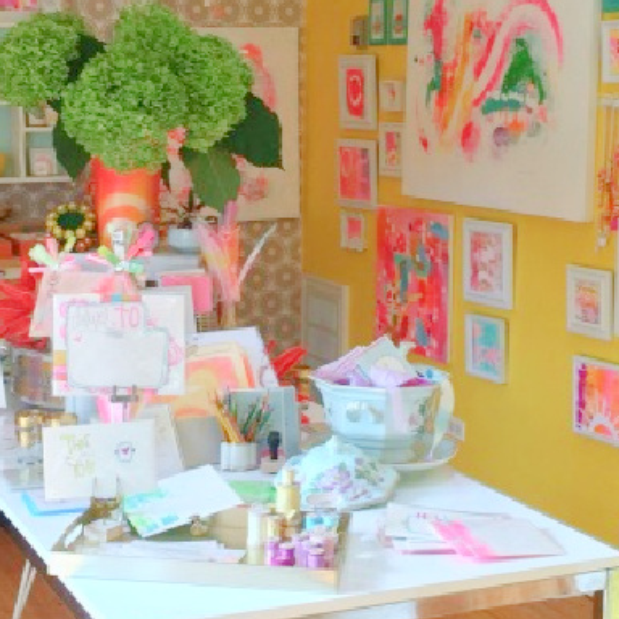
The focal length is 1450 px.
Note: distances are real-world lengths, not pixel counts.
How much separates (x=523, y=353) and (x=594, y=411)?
42 cm

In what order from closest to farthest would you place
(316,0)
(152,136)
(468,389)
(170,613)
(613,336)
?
1. (170,613)
2. (152,136)
3. (613,336)
4. (468,389)
5. (316,0)

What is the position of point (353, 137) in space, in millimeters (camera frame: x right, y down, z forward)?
(176, -684, 5758)

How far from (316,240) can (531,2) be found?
1.84m

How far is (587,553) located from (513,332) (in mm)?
2461

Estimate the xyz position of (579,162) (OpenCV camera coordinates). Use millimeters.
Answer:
(809, -442, 4354)

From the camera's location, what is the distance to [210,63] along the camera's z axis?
2.87 meters

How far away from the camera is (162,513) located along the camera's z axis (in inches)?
94.3

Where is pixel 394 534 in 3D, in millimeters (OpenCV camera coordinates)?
(141, 377, 2436)

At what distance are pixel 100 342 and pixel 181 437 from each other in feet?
0.94

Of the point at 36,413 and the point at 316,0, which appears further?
the point at 316,0

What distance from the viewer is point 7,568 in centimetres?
471

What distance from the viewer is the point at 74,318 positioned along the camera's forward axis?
102 inches

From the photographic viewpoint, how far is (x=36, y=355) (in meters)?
3.03

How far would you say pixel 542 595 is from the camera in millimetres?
2340

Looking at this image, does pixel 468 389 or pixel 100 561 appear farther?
pixel 468 389

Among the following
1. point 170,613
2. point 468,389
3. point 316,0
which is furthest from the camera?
point 316,0

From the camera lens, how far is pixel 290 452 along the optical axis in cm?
280

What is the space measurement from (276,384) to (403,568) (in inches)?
26.0

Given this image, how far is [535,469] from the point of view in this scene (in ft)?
15.6

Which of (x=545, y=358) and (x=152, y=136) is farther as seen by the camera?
(x=545, y=358)

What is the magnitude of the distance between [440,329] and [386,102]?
923mm

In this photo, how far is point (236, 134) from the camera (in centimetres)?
307
